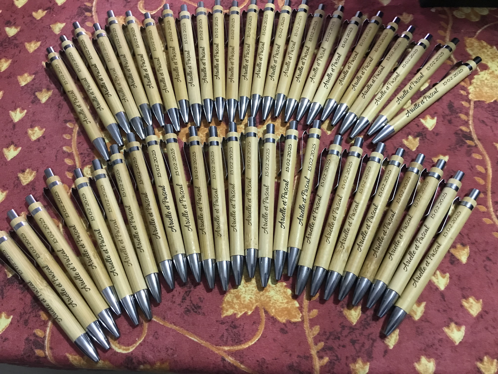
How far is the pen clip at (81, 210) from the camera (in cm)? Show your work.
Opposite edges: (72, 187), (87, 228)
Actual span across the line of sight: about 3.6 cm
Span in the image = sqrt((87 - 72)^2 + (228 - 187)^2) = 44 px
Focal length: about 400 px
Distance = focal length * actual span / span in the image = 400 * 3.6 / 44 = 32.7 cm
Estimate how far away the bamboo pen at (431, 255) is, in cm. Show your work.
Opposite edges: (477, 189), (385, 334)
Actual span across the line of sight: about 13.2 cm
Span in the image = sqrt((477 - 385)^2 + (334 - 189)^2) = 172 px
Distance = focal length * actual span / span in the image = 400 * 13.2 / 172 = 30.7 cm
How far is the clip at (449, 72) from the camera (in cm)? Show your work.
Opposite edges: (432, 85), (462, 61)
Actual span across the line of sight: about 3.6 cm
Span in the image = sqrt((462 - 432)^2 + (85 - 61)^2) = 38 px
Distance = focal length * actual span / span in the image = 400 * 3.6 / 38 = 37.9 cm
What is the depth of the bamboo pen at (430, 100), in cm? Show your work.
Opposite edges: (373, 142), (480, 57)
Actual span across the line of sight: about 12.4 cm
Span in the image = sqrt((480 - 373)^2 + (142 - 57)^2) = 137 px
Distance = focal length * actual span / span in the image = 400 * 12.4 / 137 = 36.2 cm
